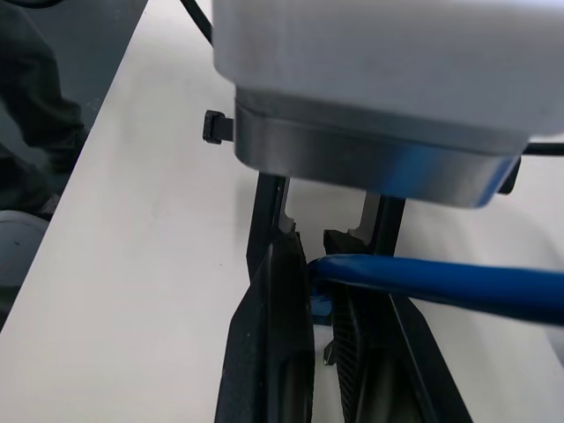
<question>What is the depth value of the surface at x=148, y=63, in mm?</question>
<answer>228</answer>
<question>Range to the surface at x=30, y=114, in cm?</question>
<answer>78.1</answer>
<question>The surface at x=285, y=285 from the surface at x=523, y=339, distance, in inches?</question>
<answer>5.5</answer>
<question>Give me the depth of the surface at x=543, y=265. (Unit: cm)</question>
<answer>17.2</answer>
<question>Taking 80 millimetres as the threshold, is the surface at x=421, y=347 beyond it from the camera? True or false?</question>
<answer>False.</answer>
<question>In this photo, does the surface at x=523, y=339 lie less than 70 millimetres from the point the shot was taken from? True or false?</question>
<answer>False.</answer>
